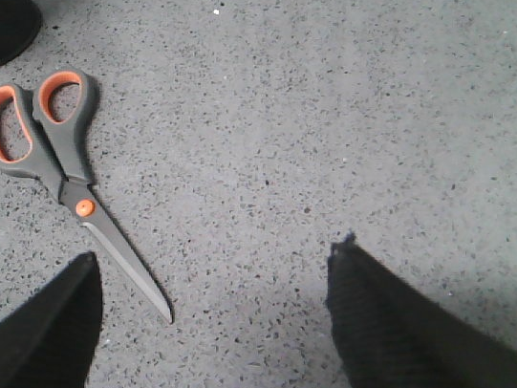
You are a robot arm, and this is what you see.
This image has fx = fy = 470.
Where would you grab the scissors at 52,142, its right or left side, to pull it in toward the middle of the image?
right
If the scissors at 52,142 were slid sideways to the farther side edge of the photo, which edge would it reach, left or right?
right
